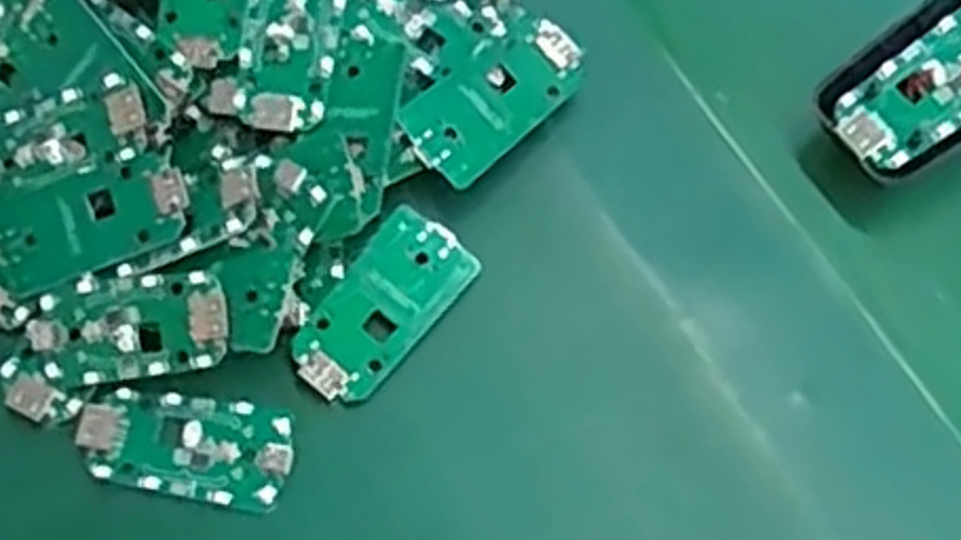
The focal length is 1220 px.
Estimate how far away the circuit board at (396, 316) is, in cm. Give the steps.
Opposite edges: (450, 229), (309, 387)
Physical size ≈ 6.5 cm
Size in pixels = √((450 - 309)² + (387 - 229)²) = 212 px
Distance from the camera = focal length · physical size / size in pixels = 1220 · 6.5 / 212 = 37.4 cm
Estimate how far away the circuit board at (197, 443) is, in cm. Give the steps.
Opposite edges: (75, 422), (293, 467)
Physical size ≈ 6.6 cm
Size in pixels = √((293 - 75)² + (467 - 422)²) = 223 px
Distance from the camera = focal length · physical size / size in pixels = 1220 · 6.6 / 223 = 36.1 cm
